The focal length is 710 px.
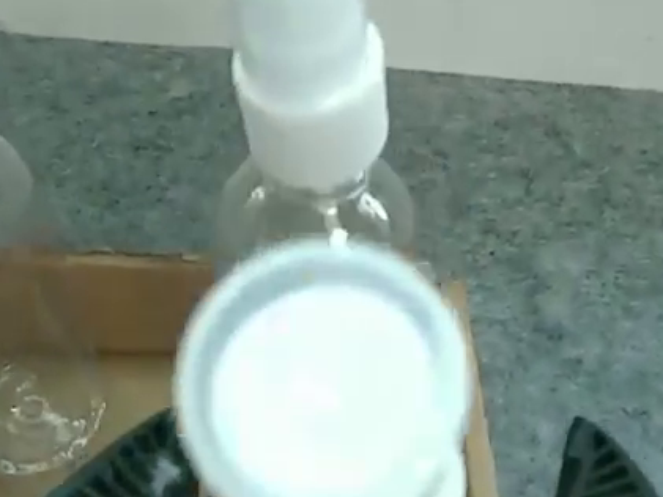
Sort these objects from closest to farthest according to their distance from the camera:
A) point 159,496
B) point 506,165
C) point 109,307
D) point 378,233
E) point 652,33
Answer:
point 159,496
point 378,233
point 109,307
point 506,165
point 652,33

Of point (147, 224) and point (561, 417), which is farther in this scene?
point (147, 224)

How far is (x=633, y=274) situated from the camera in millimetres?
245

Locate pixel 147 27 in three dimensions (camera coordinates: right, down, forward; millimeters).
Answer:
(-82, -99, 318)

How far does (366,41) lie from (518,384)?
0.140m

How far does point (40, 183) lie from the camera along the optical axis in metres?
0.260

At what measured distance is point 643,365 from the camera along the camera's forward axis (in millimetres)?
221

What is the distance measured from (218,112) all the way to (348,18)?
0.203 m

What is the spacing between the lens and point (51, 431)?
0.632 feet

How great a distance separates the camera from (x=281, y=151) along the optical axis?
4.27 inches

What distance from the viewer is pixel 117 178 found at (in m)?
0.264

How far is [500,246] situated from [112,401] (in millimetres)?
139

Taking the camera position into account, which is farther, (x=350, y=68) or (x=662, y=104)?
(x=662, y=104)

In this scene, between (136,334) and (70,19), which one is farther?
(70,19)

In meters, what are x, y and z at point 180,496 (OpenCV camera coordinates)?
(-0.022, 0.035, 0.099)

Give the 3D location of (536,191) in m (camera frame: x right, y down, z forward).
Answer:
(0.075, -0.021, 0.270)

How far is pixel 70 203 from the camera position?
0.254 meters

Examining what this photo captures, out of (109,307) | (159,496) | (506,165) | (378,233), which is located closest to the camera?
(159,496)

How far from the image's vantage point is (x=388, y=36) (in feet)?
1.027

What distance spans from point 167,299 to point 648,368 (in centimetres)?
14.5

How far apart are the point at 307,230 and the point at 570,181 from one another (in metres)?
0.177

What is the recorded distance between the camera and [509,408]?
209 millimetres

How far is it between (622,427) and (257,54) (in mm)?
165
